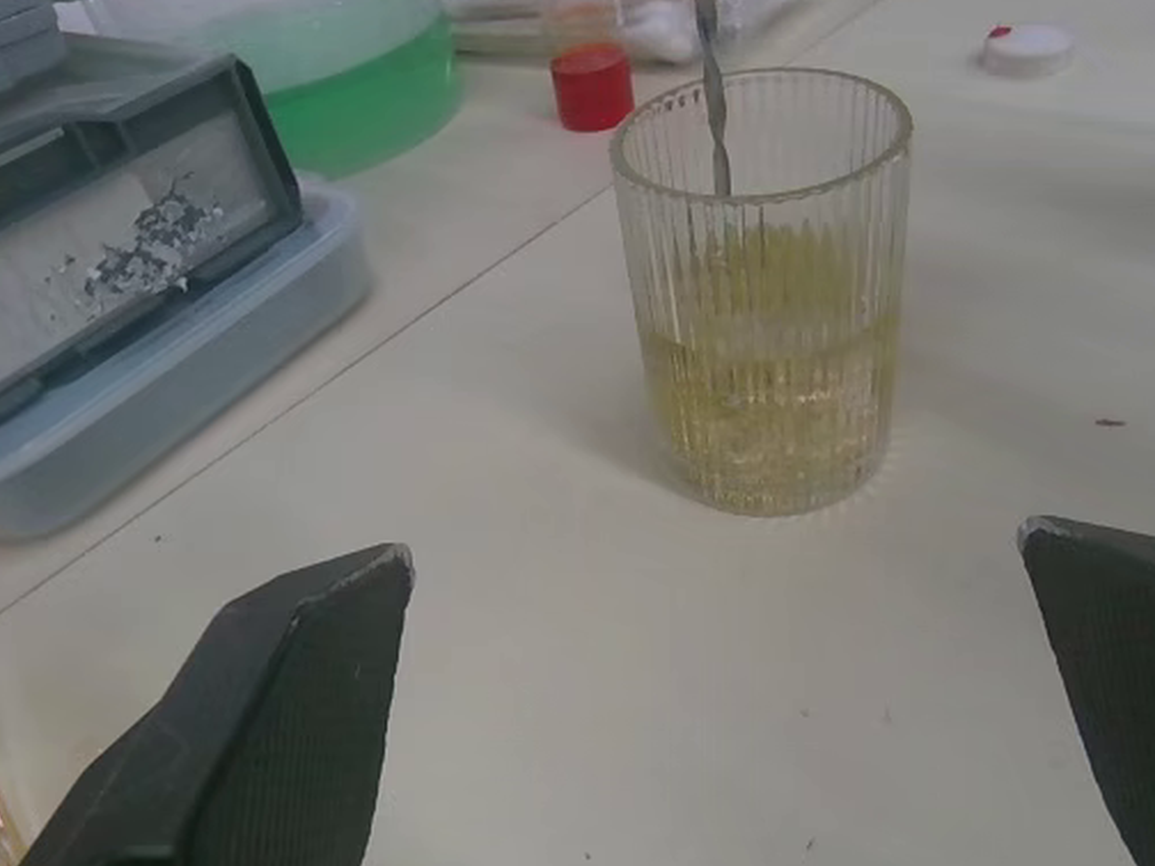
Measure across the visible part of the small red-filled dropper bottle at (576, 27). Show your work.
Real span ≈ 3.3 cm
Edges: (546, 33), (618, 21)
Span in the image = √((618 - 546)² + (33 - 21)²) = 73 px
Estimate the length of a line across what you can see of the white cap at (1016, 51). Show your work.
Real span ≈ 3.7 cm
Edges: (984, 51), (1071, 51)
Span in the image = 1071 - 984 = 87 px
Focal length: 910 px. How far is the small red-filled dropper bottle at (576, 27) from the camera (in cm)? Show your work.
Distance from the camera = focal length · real span / span in the image = 910 · 3.3 / 73 = 41.1 cm
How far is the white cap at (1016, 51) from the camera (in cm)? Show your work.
Distance from the camera = focal length · real span / span in the image = 910 · 3.7 / 87 = 38.7 cm
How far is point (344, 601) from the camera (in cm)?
8.1
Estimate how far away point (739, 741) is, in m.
0.20
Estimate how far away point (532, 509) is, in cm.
26.4
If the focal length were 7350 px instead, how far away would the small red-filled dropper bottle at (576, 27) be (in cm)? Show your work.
Distance from the camera = focal length · real span / span in the image = 7350 · 3.3 / 73 = 332.3 cm
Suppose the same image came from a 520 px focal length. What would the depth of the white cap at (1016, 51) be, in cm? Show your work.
Distance from the camera = focal length · real span / span in the image = 520 · 3.7 / 87 = 22.1 cm
